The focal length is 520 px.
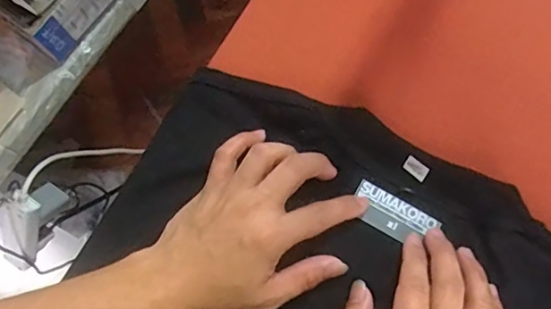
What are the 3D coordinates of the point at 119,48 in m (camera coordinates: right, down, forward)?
(-0.399, -0.271, 1.320)

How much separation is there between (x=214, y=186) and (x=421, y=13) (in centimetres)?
22.9

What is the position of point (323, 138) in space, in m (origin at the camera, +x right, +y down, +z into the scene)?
(0.037, -0.012, 0.403)

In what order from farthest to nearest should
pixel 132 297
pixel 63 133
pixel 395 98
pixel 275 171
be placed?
pixel 63 133 > pixel 395 98 > pixel 275 171 > pixel 132 297

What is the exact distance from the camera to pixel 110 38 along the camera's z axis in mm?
609

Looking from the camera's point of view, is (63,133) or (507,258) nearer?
(507,258)

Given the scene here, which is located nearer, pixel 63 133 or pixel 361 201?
pixel 361 201

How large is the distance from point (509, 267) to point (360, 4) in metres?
0.244

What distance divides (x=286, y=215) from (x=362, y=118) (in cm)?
10.3

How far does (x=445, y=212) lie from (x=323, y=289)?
110mm

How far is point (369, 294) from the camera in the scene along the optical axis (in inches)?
14.55

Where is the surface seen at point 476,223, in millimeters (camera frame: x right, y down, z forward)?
(152, 52, 390)

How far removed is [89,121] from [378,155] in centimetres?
111.4

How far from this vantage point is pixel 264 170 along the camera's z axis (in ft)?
1.211

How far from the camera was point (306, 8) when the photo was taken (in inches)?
17.61

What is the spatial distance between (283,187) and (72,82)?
0.352 metres

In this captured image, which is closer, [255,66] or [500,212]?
[500,212]

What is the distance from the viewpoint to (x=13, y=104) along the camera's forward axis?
559mm

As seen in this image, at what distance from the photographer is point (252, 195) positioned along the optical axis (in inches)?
14.18

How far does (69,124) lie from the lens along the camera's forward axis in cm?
131.9

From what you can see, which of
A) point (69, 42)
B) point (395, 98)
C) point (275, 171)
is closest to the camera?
point (275, 171)

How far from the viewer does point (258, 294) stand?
13.83 inches

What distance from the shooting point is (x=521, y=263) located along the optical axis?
381 millimetres
